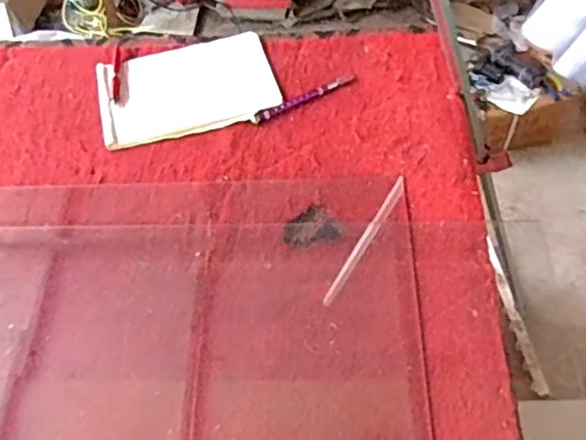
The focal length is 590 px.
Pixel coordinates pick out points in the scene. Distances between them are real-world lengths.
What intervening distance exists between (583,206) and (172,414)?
156.7 cm

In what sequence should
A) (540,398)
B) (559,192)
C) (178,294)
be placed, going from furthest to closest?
(559,192) > (540,398) > (178,294)

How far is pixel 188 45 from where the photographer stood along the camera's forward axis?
37.68 inches

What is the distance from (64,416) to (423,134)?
1.852 feet

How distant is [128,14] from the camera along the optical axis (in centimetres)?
249.9

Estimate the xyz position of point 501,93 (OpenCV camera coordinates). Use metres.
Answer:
(0.655, -0.396, 1.850)

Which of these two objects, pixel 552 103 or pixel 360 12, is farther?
pixel 360 12

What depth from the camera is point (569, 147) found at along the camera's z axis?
1.892 meters

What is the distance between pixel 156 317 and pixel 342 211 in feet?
0.852

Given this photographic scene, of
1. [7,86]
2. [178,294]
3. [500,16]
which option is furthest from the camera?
[500,16]

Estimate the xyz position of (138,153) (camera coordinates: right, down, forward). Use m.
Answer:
(-0.221, -0.095, 0.844)

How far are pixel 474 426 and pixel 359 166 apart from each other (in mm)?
360

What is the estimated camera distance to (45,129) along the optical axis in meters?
0.890

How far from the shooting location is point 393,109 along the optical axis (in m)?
0.847

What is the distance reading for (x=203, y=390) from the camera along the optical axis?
62.4 cm

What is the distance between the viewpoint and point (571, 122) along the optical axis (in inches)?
75.80

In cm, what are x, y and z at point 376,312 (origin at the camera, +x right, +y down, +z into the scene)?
(9.4, 10.4, 65.8)

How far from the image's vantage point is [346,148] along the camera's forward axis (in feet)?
2.673

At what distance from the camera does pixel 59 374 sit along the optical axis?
0.649 metres

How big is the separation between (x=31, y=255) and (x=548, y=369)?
4.088 feet

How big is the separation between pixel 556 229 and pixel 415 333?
1.261m

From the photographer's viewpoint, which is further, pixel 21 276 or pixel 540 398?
pixel 540 398

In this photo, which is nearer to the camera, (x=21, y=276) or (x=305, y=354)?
(x=305, y=354)
